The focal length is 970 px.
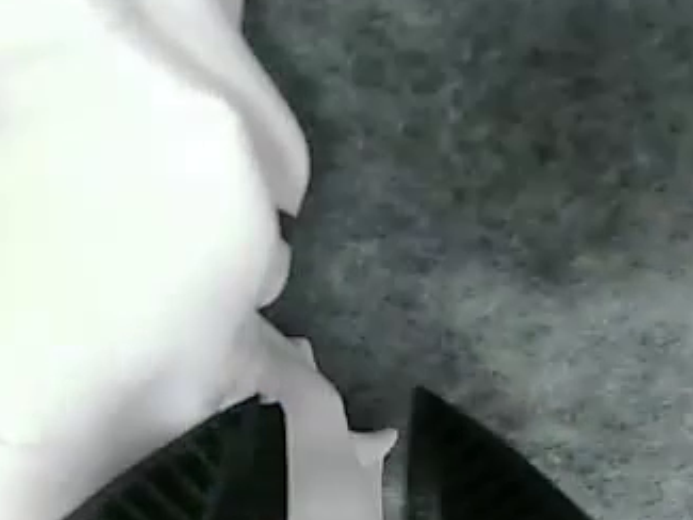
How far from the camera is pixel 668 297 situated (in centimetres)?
13.9

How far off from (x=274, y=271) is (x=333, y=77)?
0.101 feet

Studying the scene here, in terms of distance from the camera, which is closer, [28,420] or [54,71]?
[54,71]

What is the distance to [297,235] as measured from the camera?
0.132 meters

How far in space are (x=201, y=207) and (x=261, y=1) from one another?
29mm

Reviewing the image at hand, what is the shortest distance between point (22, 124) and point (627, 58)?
72 millimetres

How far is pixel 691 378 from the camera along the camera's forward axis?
15.4 cm

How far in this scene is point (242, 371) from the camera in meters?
0.142

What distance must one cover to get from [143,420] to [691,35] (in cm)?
8.9

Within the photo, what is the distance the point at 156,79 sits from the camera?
111mm

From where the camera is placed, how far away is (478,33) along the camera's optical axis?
0.107m

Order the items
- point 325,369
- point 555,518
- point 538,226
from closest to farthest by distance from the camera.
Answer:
point 555,518
point 538,226
point 325,369

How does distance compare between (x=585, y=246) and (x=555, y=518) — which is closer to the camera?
(x=555, y=518)

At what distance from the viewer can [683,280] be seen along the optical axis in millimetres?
136

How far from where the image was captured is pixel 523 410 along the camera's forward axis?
0.534 ft

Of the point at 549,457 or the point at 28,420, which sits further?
the point at 549,457

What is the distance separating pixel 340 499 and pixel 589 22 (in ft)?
0.291

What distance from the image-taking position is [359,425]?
163 mm

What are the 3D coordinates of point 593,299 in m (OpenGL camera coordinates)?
(0.036, -0.006, -0.140)

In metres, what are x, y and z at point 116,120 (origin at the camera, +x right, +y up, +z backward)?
(-0.028, 0.017, -0.116)

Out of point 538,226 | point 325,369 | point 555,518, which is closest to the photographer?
point 555,518

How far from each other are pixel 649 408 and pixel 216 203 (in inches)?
3.29

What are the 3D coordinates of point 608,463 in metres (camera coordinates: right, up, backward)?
(0.048, -0.037, -0.175)
